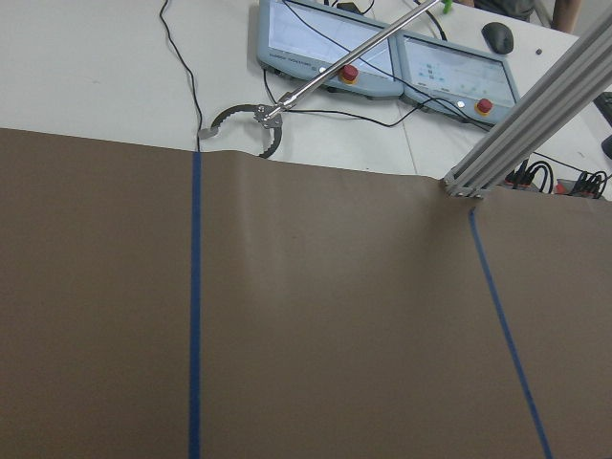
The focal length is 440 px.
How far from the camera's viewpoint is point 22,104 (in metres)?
0.644

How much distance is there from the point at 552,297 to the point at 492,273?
9.8cm

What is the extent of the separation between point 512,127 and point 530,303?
0.805 feet

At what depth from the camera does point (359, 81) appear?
855 millimetres

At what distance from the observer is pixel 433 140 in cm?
88.7

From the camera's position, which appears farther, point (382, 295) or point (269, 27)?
point (269, 27)

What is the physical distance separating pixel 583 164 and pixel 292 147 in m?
0.698

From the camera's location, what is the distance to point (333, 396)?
1.550 ft

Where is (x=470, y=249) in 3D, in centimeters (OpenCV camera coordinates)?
(23.4, 2.4, 63.3)

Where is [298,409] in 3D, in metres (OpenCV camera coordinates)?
(-0.008, 0.182, 0.455)

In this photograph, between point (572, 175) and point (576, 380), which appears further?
point (572, 175)

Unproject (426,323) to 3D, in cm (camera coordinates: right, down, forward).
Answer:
(14.8, 11.3, 55.0)

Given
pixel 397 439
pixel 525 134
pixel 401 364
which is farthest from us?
pixel 525 134

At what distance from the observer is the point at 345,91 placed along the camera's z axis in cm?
87.2

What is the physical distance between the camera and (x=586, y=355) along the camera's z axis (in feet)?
1.985

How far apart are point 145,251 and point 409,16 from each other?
77.8cm

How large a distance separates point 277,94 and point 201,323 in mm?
498

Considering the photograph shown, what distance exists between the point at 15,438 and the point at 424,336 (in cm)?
42.7

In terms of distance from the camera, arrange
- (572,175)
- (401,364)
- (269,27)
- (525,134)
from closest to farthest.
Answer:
1. (401,364)
2. (525,134)
3. (269,27)
4. (572,175)

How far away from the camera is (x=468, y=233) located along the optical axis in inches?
25.43

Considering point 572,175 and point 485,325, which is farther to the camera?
point 572,175

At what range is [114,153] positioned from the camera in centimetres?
53.1

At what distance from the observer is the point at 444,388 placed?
51.6cm
